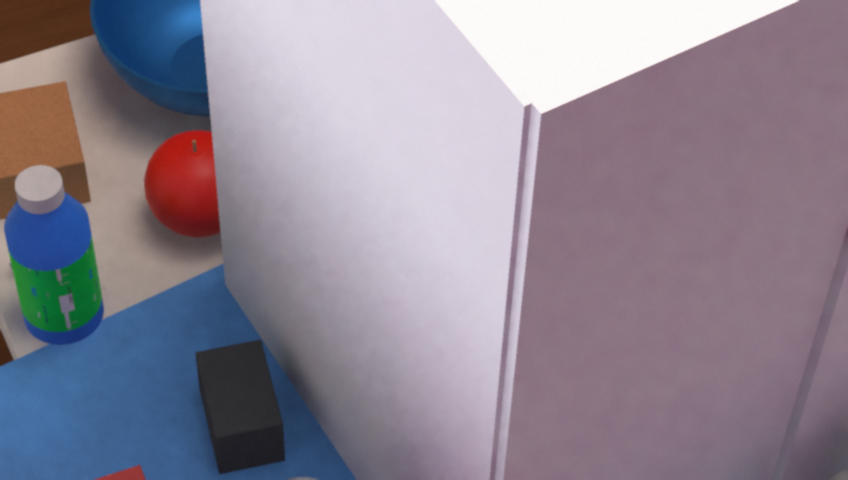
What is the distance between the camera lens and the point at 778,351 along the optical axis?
1.14 m

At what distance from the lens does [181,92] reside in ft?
4.66

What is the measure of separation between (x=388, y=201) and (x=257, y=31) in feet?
0.47

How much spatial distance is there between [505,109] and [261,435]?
479 millimetres

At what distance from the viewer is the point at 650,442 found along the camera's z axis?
1129 mm

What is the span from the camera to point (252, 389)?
1291mm

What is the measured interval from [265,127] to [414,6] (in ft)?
0.94

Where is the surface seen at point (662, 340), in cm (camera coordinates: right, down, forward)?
(12.5, 5.3, 104.6)

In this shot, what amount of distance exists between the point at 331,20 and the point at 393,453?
0.32 m

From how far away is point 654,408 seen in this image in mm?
1100

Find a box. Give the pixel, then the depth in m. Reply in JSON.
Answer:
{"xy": [240, 406], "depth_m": 1.282}

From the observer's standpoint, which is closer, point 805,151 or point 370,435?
point 805,151

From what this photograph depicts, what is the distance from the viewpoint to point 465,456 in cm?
109.0

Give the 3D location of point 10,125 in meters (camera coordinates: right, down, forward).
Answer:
(-0.296, -0.082, 1.428)

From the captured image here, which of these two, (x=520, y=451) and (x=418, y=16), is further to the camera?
(x=520, y=451)

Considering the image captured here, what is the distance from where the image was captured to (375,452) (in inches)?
48.79

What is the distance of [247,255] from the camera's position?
1318 mm

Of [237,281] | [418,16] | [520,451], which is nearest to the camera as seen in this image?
[418,16]
